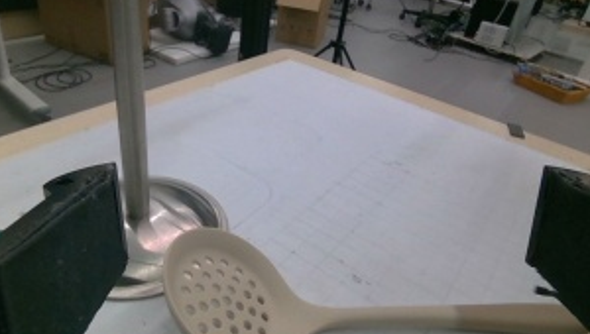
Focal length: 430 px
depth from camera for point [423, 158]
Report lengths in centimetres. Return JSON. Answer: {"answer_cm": 52.9}
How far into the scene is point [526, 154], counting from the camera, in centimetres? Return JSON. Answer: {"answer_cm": 58.6}
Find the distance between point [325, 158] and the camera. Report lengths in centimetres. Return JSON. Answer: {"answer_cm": 49.5}
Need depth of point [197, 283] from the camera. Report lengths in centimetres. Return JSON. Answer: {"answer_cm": 27.1}
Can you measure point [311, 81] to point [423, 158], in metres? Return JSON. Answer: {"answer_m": 0.244}
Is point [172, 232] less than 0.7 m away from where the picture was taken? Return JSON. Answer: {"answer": true}
